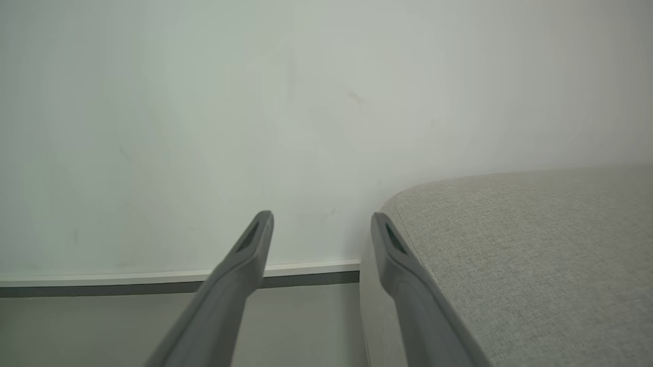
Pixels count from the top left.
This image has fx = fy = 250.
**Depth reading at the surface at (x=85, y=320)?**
54.4 centimetres

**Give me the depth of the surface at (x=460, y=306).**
18.5 centimetres

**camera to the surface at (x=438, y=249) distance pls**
23.4 centimetres

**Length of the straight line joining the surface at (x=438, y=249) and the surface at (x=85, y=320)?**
76.1 centimetres

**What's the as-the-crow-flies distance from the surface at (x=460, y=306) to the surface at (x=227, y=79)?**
42.2 centimetres

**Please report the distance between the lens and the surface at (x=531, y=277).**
17.9 centimetres

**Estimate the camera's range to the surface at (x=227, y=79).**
38.6 centimetres

